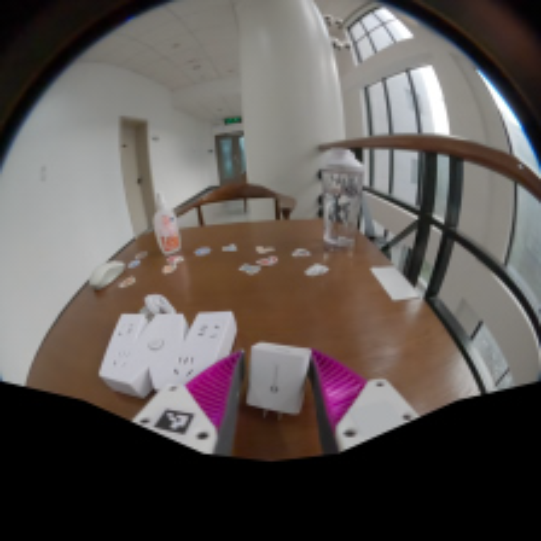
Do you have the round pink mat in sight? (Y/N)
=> N.
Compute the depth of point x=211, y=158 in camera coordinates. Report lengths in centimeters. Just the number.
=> 651.1
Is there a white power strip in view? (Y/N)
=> Y.
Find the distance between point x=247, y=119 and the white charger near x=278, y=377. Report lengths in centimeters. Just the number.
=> 174.3
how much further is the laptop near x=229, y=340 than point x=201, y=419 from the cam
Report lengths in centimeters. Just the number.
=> Not visible.
